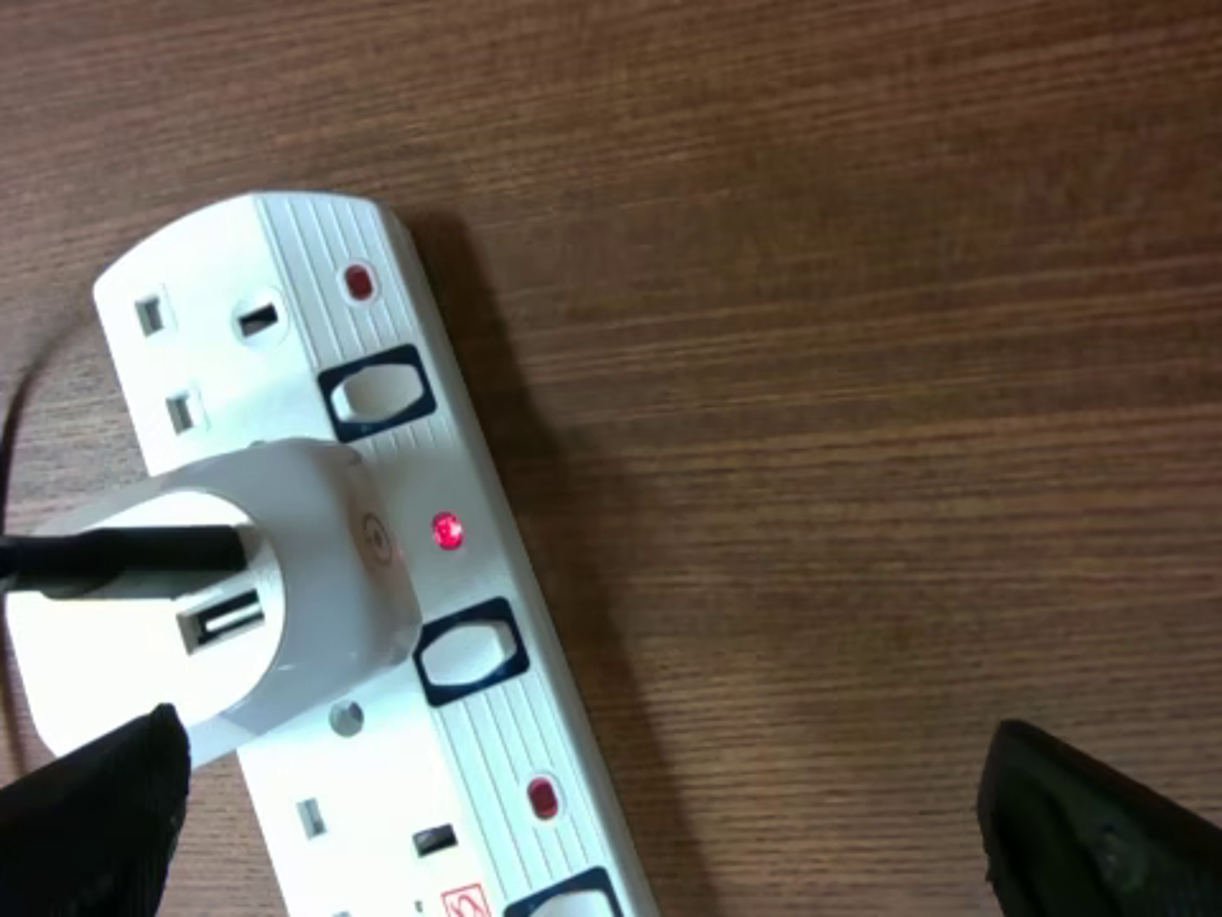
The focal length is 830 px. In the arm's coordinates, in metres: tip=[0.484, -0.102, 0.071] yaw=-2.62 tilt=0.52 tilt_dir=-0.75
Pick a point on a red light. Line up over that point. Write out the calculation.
Red light: pixel (449, 526)
Spot straight below the gripper: (648, 647)
Gap right in the image ≈ -0.038 m
Gap up in the image ≈ 0.026 m
Image right, in the arm's axes = (cos(yaw), sin(yaw)) = (cos(-2.62), sin(-2.62)) = (-0.867, -0.498)
Image up, in the arm's axes = (-sin(yaw), cos(yaw)) = (0.498, -0.867)
Move = gap right · image right + gap up · image up = -0.038 · (-0.867, -0.498) + 0.026 · (0.498, -0.867) = (0.046, -0.004) m
Goal = tip + move = (0.484, -0.102) + (0.046, -0.004) = (0.530, -0.106) m
Distance to move = √(0.046² + (-0.004)²) = 0.046 m
Lined up to begin with (within 0.02 m)? 0.046 ≥ 0.02, so no
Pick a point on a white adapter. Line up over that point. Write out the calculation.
White adapter: pixel (245, 650)
Spot straight below the gripper: (648, 647)
Gap right in the image ≈ -0.057 m
Gap up in the image ≈ 0.006 m
Image right, in the arm's axes = (cos(yaw), sin(yaw)) = (cos(-2.62), sin(-2.62)) = (-0.867, -0.498)
Image up, in the arm's axes = (-sin(yaw), cos(yaw)) = (0.498, -0.867)
Move = gap right · image right + gap up · image up = -0.057 · (-0.867, -0.498) + 0.006 · (0.498, -0.867) = (0.052, 0.023) m
Goal = tip + move = (0.484, -0.102) + (0.052, 0.023) = (0.536, -0.079) m
Distance to move = √(0.052² + 0.023²) = 0.057 m
Lined up to begin with (within 0.02 m)? 0.057 ≥ 0.02, so no
